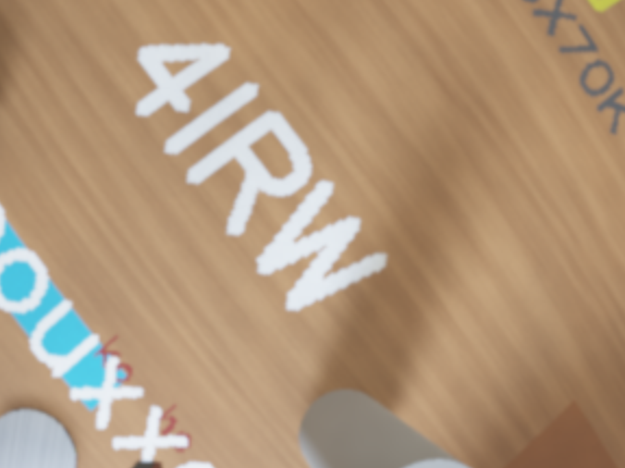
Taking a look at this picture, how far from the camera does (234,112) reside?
0.477 feet

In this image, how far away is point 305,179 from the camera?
0.485ft

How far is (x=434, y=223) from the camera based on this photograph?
154 mm

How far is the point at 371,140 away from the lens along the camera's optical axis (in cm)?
15.1

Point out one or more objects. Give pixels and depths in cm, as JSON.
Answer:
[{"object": "coin", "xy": [31, 456], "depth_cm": 13.0}]

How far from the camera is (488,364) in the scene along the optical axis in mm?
155

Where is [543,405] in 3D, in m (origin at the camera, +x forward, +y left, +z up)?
(0.157, -0.063, -0.046)

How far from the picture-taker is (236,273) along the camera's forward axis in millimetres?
144

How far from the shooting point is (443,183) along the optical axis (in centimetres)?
15.4

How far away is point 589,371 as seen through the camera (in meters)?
0.161
